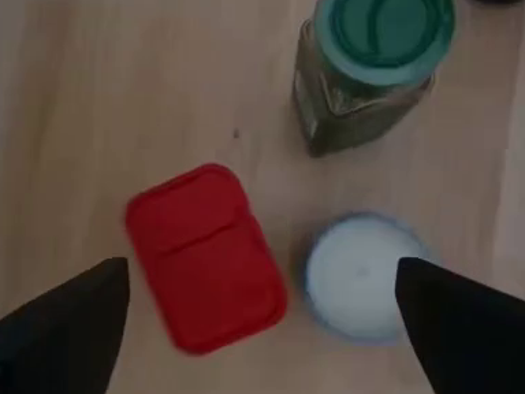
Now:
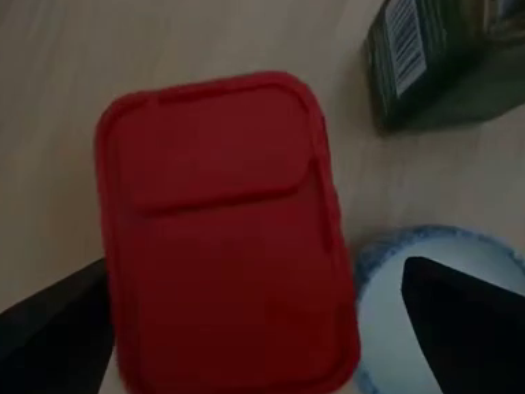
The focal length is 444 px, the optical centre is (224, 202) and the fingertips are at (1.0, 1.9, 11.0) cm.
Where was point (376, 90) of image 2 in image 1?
[303, 126]
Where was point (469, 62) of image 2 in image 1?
[334, 124]
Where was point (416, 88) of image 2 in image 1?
[318, 133]
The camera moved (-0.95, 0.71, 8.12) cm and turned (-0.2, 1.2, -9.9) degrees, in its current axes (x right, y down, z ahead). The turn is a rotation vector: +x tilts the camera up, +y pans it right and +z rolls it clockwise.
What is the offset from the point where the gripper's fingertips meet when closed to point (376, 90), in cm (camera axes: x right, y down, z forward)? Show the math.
In image 1: (303, 126)
Lens distortion: small
With the camera's turn undone = (303, 126) rotated by (0.2, -1.2, 9.9) degrees = (305, 139)
Disparity in x = 305 - 376 = -71 px
Pixels from centre = 305 - 224 = 81 px
Depth = (focal length * move right - pixels from centre * move ahead) / disparity = (444 * (-0.95) - 81 * 8.12) / (-71) = (-421.8 - 657.72) / (-71) = -1079.52 / (-71) = 15.2 cm
Right of the camera = (x - centre x) * depth / focal length = (376 - 224) * 15.2 / 444 = 5.2 cm
Down from the camera = (y - centre y) * depth / focal length = (90 - 202) * 15.2 / 444 = -3.8 cm
From the fingertips = (right, down, depth) - fingertips = (5.2, -3.8, 15.2) - (1.0, 1.9, 11.0) = (4.2, -5.7, 4.2) cm
If I closed now, would that point be between the fingertips? no
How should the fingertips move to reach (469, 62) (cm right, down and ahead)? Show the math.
In image 1: (334, 124)
Lens distortion: small
With the camera's turn undone = (334, 124) rotated by (0.2, -1.2, 9.9) degrees = (336, 142)
Disparity in x = 336 - 469 = -133 px
Pixels from centre = 336 - 224 = 112 px
Depth = (focal length * move right - pixels from centre * move ahead) / disparity = (444 * (-0.95) - 112 * 8.12) / (-133) = (-421.8 - 909.44) / (-133) = -1331.24 / (-133) = 10.0 cm
Right of the camera = (x - centre x) * depth / focal length = (469 - 224) * 10.0 / 444 = 5.5 cm
Down from the camera = (y - centre y) * depth / focal length = (62 - 202) * 10.0 / 444 = -3.2 cm
From the fingertips = (right, down, depth) - fingertips = (5.5, -3.2, 10.0) - (1.0, 1.9, 11.0) = (4.5, -5.1, -1.0) cm
If I closed now, would that point be between the fingertips? no
